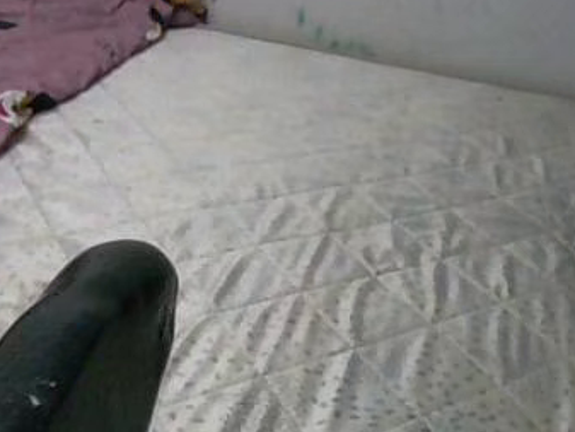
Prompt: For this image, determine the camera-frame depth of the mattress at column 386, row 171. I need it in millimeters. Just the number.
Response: 979

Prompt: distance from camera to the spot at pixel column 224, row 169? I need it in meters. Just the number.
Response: 0.938

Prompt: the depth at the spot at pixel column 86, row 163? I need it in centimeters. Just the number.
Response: 92.8

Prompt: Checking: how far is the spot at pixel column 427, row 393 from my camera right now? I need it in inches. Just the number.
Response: 24.2

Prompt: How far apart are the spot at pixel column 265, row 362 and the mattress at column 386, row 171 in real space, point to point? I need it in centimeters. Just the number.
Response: 43.0

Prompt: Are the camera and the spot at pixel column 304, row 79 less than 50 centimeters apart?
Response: no

